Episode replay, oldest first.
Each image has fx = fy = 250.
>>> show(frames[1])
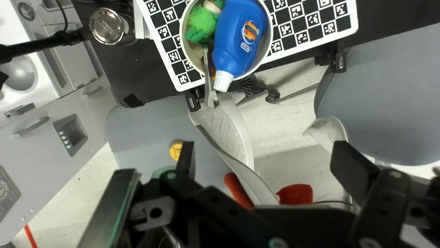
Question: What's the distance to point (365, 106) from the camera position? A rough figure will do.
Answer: ~73 cm

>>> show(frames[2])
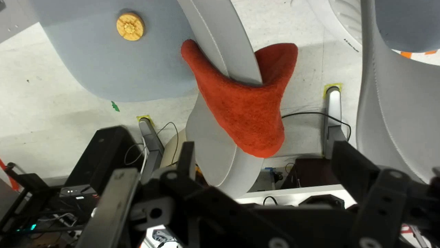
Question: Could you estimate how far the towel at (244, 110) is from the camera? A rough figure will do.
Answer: ~32 cm

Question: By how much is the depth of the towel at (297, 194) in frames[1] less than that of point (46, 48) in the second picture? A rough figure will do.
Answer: 70 cm

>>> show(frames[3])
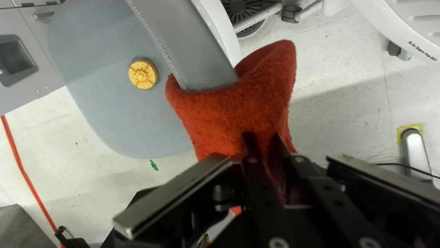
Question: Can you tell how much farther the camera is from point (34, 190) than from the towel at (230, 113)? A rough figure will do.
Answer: ~161 cm

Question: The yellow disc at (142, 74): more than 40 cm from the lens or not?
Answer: yes

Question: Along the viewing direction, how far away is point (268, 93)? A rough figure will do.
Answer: ~15 cm

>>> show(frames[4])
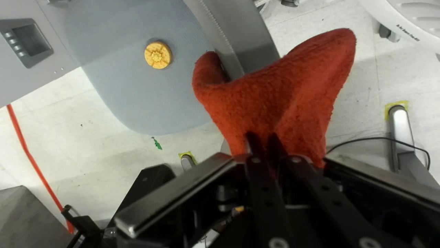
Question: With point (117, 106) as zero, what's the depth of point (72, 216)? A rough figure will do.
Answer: ~114 cm

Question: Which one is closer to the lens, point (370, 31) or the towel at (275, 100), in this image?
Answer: the towel at (275, 100)

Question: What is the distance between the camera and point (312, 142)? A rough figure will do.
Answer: ~17 cm

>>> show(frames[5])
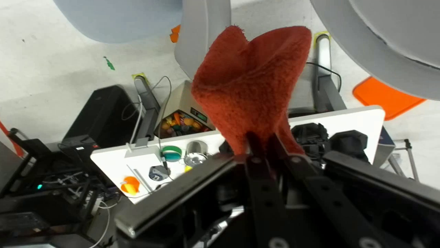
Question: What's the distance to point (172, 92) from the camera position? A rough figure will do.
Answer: ~160 cm

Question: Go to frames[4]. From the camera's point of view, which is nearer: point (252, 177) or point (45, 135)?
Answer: point (252, 177)

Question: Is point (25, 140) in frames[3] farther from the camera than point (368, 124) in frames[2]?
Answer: yes

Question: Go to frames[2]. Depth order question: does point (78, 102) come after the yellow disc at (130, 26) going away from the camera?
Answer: yes

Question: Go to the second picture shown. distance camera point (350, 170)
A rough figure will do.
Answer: ~14 cm

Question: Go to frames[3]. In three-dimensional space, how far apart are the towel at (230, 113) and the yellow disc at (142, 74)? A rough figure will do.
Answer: ~54 cm

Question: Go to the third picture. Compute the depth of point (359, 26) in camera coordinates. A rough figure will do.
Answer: ~91 cm

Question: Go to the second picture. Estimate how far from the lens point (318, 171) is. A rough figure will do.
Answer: ~153 cm

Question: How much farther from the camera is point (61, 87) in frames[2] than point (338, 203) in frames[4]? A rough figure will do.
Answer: 133 cm

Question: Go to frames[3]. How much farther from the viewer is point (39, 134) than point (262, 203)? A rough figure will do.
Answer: ~140 cm

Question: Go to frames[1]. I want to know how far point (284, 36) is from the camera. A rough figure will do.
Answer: ~45 cm

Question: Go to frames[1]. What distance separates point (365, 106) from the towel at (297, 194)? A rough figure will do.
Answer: ~36 cm

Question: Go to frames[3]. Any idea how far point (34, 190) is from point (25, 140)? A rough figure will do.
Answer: ~44 cm

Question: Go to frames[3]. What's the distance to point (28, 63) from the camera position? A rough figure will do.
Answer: ~75 cm

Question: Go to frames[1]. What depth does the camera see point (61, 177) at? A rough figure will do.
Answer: ~84 cm

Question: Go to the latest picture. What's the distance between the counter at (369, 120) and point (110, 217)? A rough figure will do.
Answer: ~206 cm

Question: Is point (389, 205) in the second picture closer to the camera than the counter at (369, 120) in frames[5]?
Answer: yes

